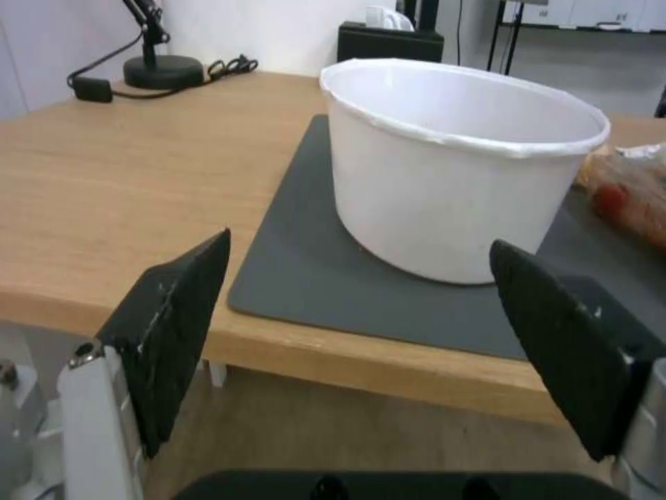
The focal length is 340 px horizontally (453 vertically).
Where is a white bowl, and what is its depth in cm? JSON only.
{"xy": [456, 158], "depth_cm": 20.9}
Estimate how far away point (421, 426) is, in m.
1.083
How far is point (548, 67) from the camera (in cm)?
257.8
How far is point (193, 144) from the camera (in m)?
0.443
